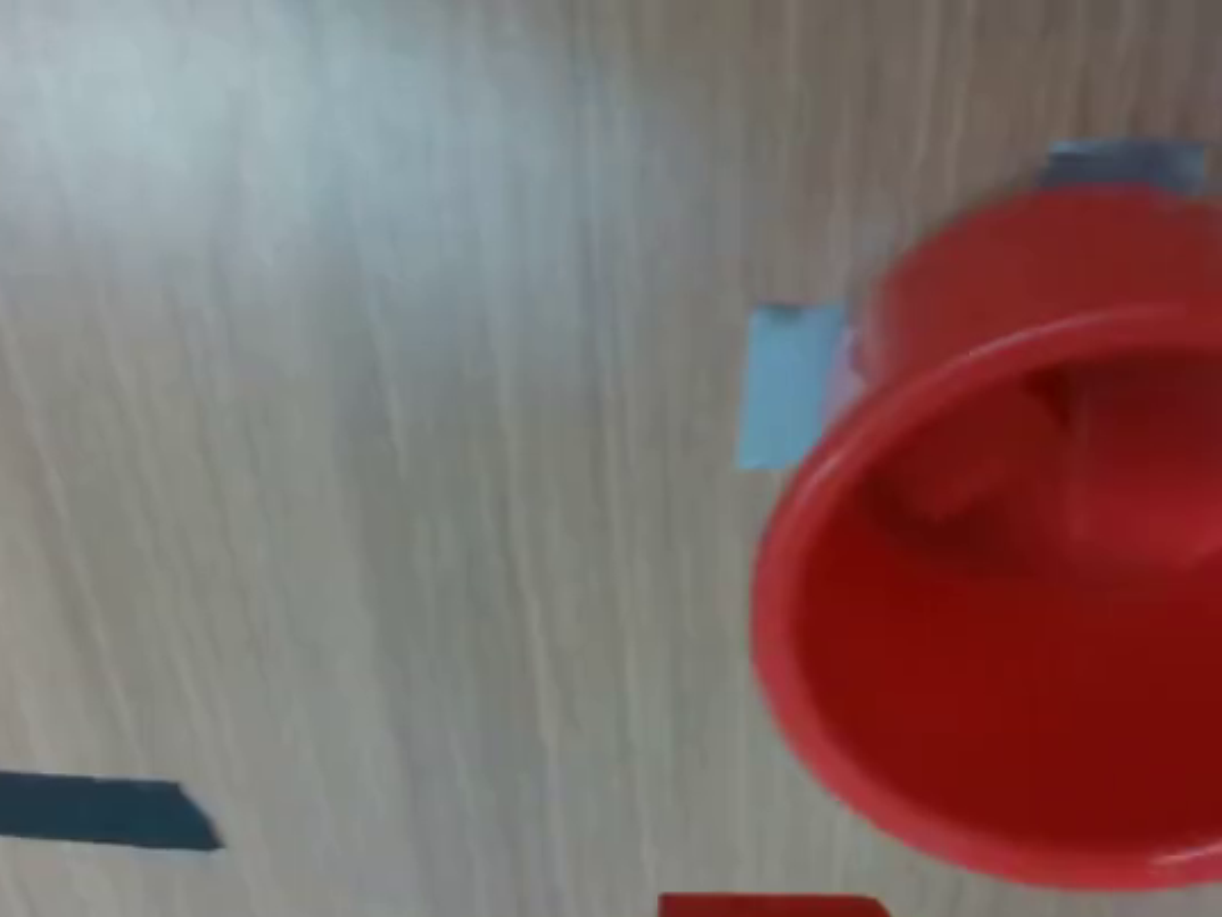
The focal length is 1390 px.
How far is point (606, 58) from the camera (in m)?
0.234
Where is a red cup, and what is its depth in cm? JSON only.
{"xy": [986, 615], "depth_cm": 26.1}
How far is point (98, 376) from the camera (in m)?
0.292
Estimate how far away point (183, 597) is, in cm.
31.9
